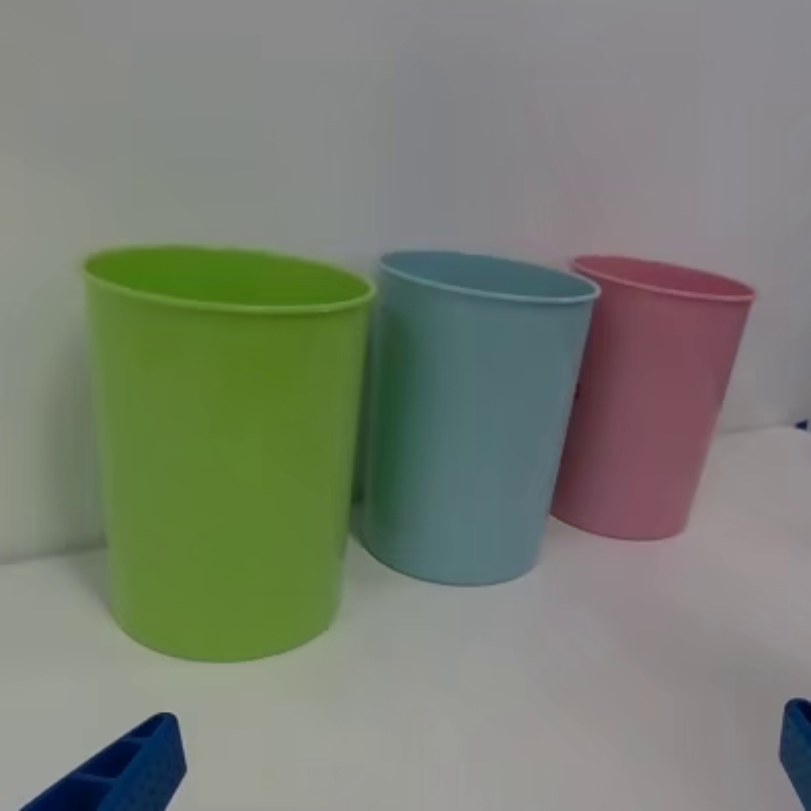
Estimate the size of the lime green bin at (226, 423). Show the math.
Physical size ≈ 25.6 cm
Edge pixels: (201, 657), (231, 251)
Size in the image = √((231 − 201)² + (657 − 251)²) = 407 px
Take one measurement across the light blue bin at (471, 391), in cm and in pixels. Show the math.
Physical size ≈ 26.0 cm
Edge pixels: (458, 584), (491, 257)
Size in the image = √((491 − 458)² + (584 − 257)²) = 329 px
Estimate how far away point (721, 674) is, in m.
0.533
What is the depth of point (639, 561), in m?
0.665
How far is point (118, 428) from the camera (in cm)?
42.7
